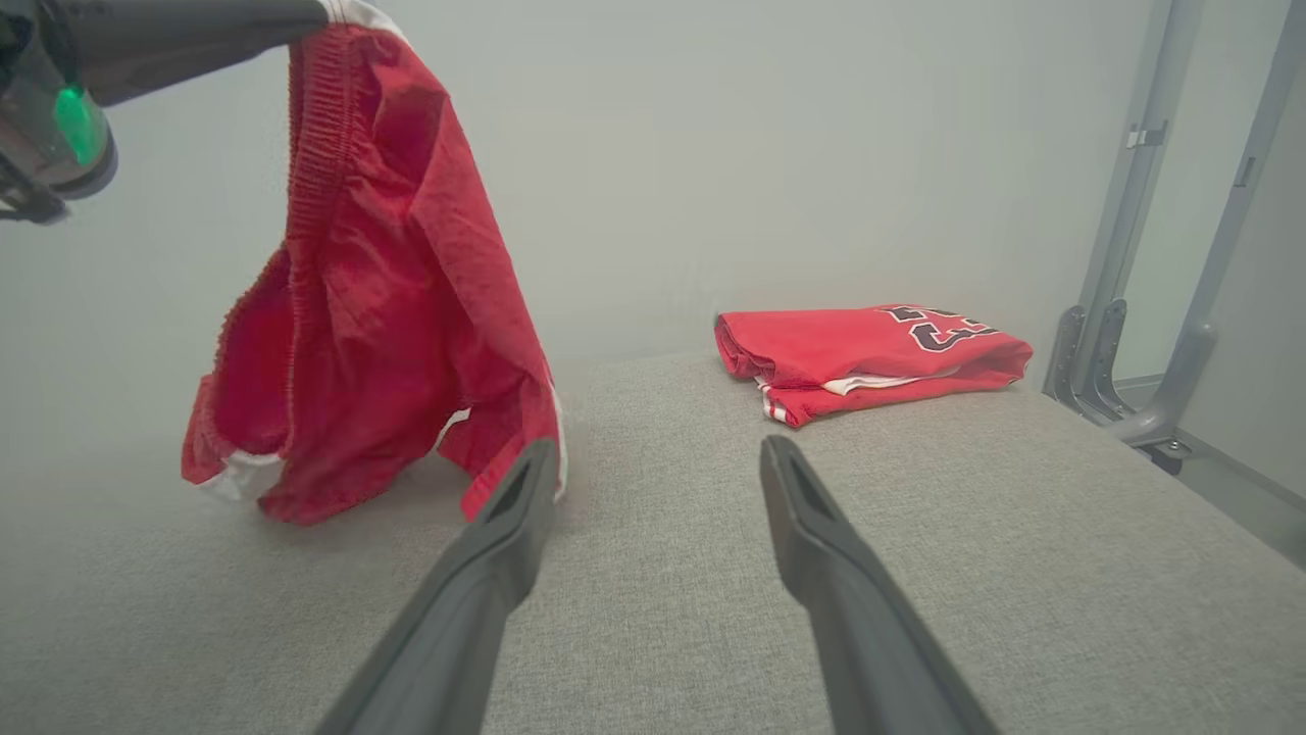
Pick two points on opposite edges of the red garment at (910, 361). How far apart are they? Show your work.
Actual size ~ 22.9 cm
Endpoints: (728, 371), (1031, 355)
Size in pixels = sqrt((1031 - 728)**2 + (371 - 355)**2) = 303 px
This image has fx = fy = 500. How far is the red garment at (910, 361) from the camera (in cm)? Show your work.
Depth = focal length * actual size / size in pixels = 500 * 22.9 / 303 = 37.8 cm
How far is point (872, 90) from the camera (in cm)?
64.1
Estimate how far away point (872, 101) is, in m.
0.646
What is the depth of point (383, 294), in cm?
23.2
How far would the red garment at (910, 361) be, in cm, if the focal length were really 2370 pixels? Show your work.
Depth = focal length * actual size / size in pixels = 2370 * 22.9 / 303 = 179.1 cm
